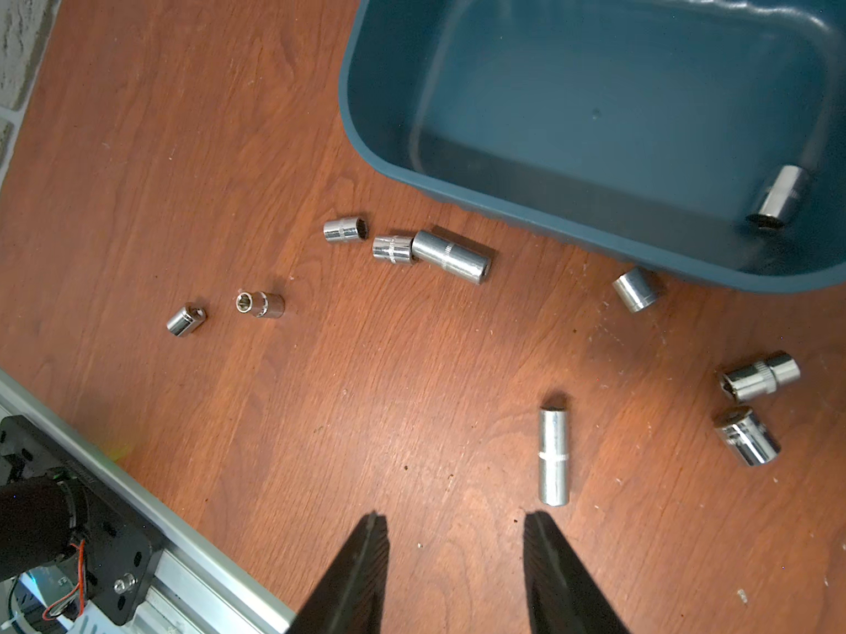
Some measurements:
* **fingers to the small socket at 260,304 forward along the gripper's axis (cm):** 17
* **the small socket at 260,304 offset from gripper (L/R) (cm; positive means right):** -14
